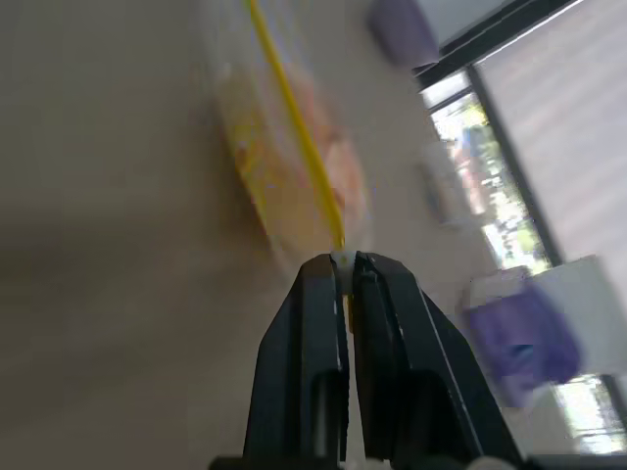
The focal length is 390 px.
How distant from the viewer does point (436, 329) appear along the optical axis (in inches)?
2.66

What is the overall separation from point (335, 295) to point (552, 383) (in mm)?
409

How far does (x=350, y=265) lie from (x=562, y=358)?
376 millimetres

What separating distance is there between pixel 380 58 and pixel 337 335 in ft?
1.76

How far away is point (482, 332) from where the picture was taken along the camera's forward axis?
0.38 m

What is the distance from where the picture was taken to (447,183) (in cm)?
44.3

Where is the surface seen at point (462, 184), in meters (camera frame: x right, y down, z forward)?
(0.184, -0.061, 0.456)

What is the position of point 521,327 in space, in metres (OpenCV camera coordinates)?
(0.202, 0.087, 0.362)

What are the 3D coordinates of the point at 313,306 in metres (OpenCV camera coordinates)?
(0.001, 0.013, 0.072)

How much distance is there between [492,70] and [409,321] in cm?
93.7

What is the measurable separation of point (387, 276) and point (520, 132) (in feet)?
2.88

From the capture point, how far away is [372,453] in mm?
69

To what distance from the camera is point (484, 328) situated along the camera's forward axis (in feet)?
1.23

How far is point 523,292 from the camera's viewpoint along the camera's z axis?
1.181 ft

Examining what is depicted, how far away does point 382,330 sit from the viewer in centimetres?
6.8

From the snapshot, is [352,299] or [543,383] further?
[543,383]

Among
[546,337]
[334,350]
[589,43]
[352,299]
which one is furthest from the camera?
[589,43]

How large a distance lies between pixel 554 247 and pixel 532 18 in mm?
484

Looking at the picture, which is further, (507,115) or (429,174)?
(507,115)

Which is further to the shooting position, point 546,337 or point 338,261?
point 546,337

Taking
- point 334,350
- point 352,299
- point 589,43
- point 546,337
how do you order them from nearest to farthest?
point 334,350 < point 352,299 < point 546,337 < point 589,43

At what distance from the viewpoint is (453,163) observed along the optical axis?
467 mm

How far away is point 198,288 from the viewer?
0.485 feet
